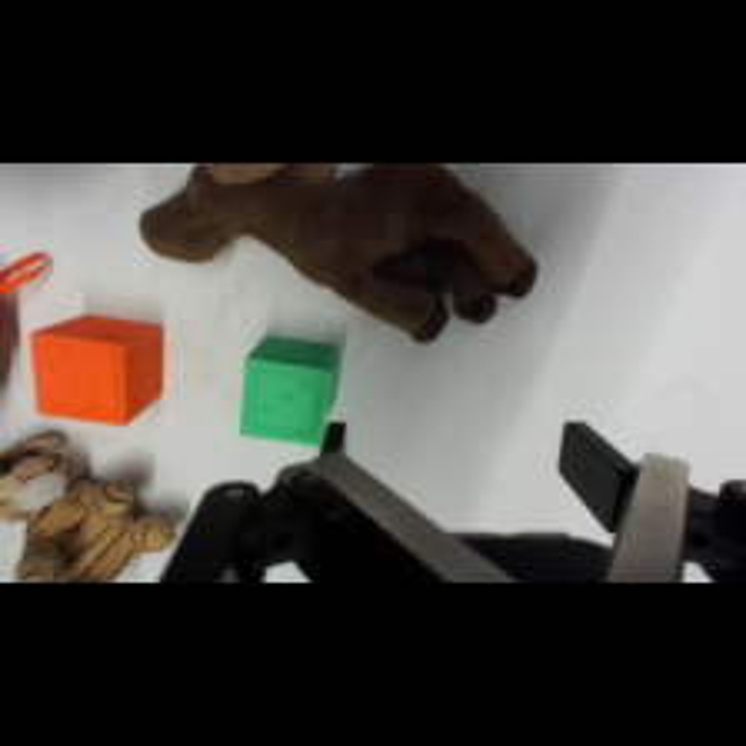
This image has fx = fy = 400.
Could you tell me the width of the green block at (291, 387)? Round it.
5 centimeters
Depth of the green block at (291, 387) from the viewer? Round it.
26 centimeters
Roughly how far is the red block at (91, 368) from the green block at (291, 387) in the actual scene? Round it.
12 centimeters
